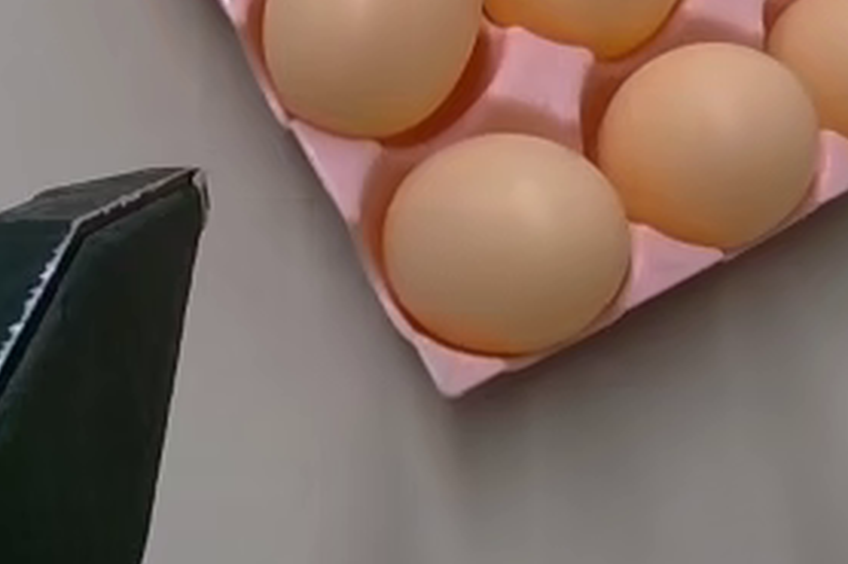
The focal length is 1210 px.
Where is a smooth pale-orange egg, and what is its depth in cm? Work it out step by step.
Position in the image: (504, 239)
Edge pixels: (382, 245), (629, 245)
Apparent span = 629 - 382 = 247 px
Actual span ≈ 4.2 cm
Distance = focal length × actual span / apparent span = 1210 × 4.2 / 247 = 20.6 cm
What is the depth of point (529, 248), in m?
0.197
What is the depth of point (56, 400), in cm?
6.7
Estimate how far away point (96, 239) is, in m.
0.075
